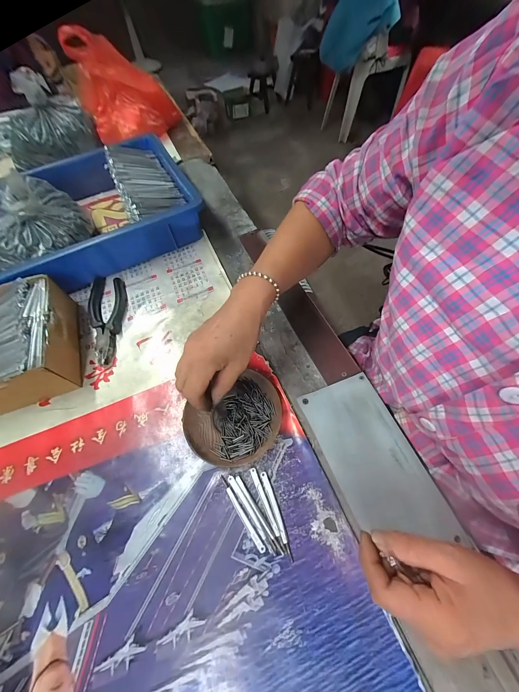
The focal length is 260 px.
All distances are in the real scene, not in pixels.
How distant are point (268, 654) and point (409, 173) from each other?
1.465ft

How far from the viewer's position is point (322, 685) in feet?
0.73

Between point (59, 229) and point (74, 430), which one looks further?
point (59, 229)

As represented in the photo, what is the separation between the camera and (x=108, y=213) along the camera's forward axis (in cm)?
53.4

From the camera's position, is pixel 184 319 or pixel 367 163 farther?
pixel 184 319

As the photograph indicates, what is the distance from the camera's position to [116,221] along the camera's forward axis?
1.704 feet

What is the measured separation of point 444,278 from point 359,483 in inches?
8.81

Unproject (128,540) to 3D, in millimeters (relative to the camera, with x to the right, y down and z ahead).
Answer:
(-140, 208, 281)

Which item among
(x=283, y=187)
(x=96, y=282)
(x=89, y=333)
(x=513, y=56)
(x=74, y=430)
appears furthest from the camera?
(x=283, y=187)

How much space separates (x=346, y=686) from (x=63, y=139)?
3.096ft

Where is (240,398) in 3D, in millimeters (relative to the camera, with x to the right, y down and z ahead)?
(-25, 68, 337)

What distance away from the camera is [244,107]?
2088 mm

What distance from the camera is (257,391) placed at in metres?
0.34

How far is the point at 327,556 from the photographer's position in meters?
0.27

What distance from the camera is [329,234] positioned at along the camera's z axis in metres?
0.34

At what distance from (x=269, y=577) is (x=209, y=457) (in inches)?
5.05

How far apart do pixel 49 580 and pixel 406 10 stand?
8.206 feet

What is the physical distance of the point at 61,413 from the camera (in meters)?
0.35

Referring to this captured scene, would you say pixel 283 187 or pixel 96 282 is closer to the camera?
pixel 96 282

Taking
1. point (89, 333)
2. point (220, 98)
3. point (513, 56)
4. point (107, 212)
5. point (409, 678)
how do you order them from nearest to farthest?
point (513, 56), point (409, 678), point (89, 333), point (107, 212), point (220, 98)

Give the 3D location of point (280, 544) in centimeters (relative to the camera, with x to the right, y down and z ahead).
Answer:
(2.2, 20.4, 27.0)

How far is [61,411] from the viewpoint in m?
0.35

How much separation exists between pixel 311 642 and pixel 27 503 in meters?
0.33
